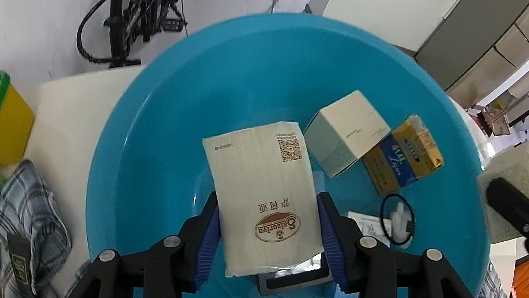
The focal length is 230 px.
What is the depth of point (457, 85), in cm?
121.7
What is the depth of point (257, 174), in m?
0.109
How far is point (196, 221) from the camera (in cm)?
8.6
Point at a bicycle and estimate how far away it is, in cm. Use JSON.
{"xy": [137, 20], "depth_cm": 67.7}
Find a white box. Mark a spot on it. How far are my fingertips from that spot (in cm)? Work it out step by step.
Where the fingertips would meet: at (270, 197), depth ≈ 13.1 cm
White box: at (345, 129), depth ≈ 19.4 cm
Forward = object depth - fingertip depth = 19.4 - 13.1 = 6.3 cm
Right of the fingertips ≈ 6.5 cm
Down from the fingertips ≈ -4.2 cm
Distance = √(forward² + right² + down²) = √(6.3² + 6.5² + (-4.2)²) = 10.0 cm
